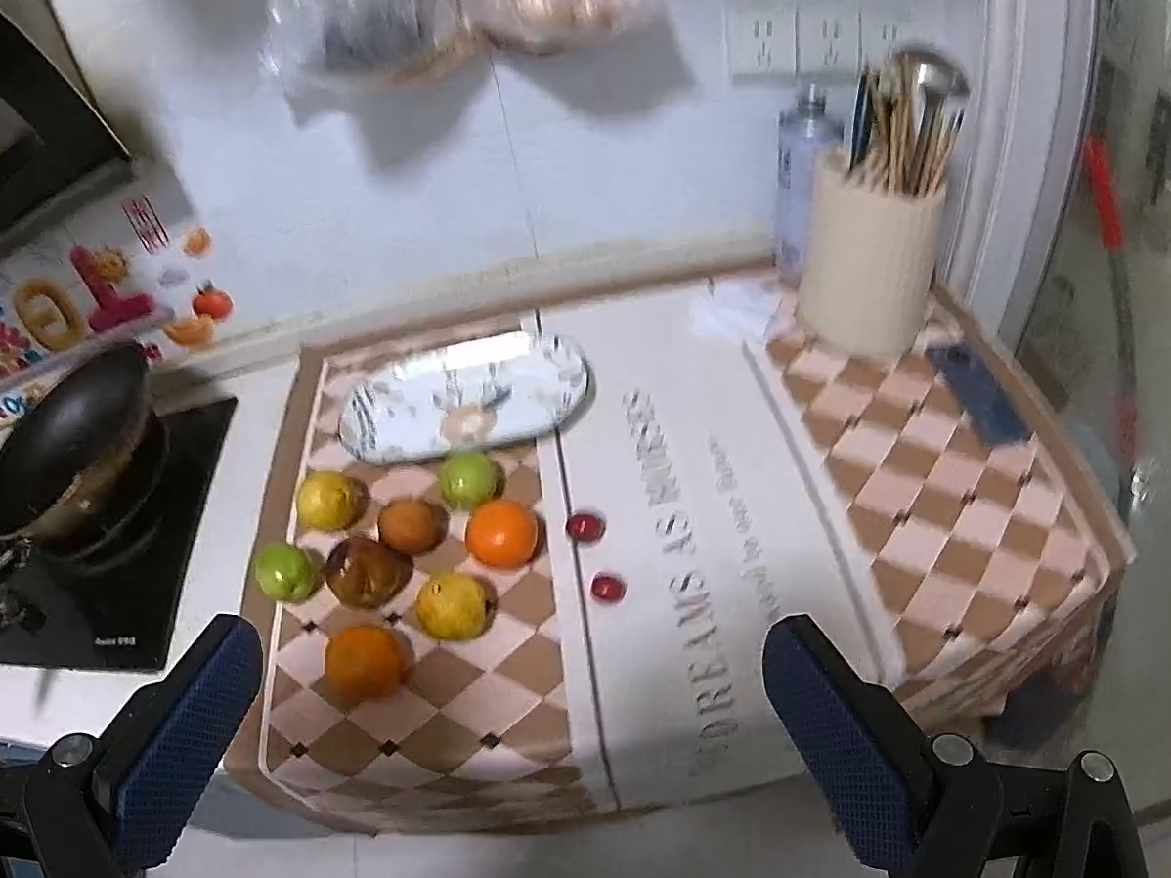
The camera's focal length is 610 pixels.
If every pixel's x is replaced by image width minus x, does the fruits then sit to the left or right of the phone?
right
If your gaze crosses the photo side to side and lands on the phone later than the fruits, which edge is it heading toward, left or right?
right
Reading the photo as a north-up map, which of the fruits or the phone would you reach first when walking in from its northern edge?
the phone
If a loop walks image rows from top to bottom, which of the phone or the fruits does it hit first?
the phone
